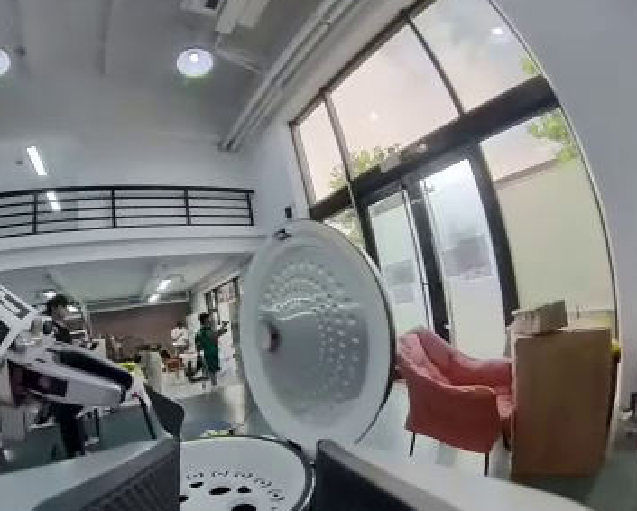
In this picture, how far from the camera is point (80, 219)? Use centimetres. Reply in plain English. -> The camera sees point (80, 219) at a depth of 320.9 cm.
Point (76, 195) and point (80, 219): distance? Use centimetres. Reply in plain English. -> The 3D distance between point (76, 195) and point (80, 219) comes to 46.5 cm.
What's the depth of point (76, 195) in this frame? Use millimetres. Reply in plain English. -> The distance from the camera to point (76, 195) is 3297 mm.
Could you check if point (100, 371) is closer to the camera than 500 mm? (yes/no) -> Yes.
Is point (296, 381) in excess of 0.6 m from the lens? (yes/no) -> No.
